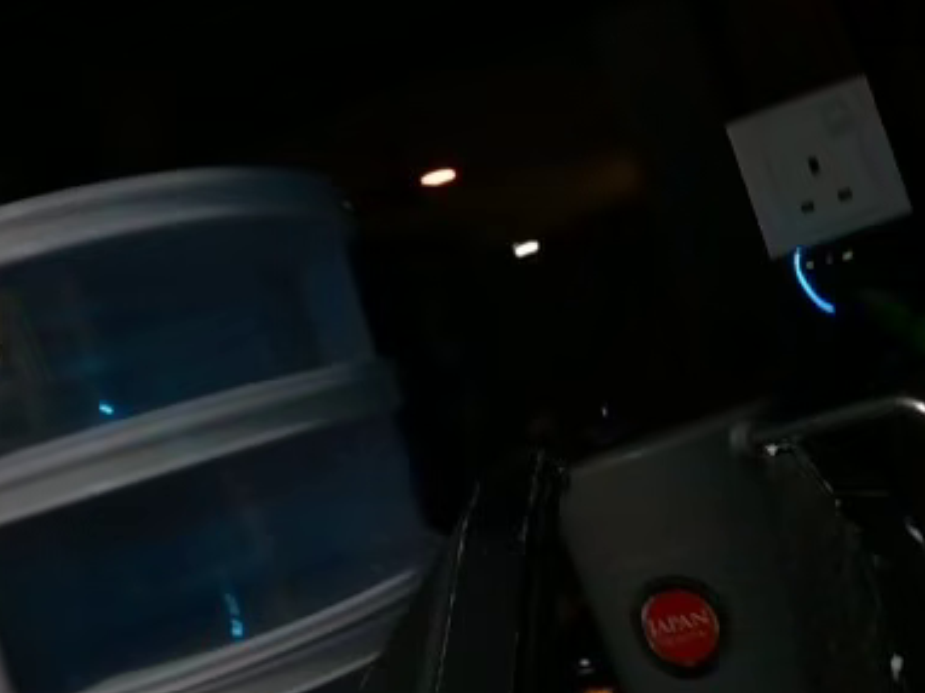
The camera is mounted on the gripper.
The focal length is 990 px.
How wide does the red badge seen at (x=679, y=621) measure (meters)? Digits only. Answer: 0.039
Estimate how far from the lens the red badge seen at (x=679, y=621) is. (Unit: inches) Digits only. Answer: 17.4
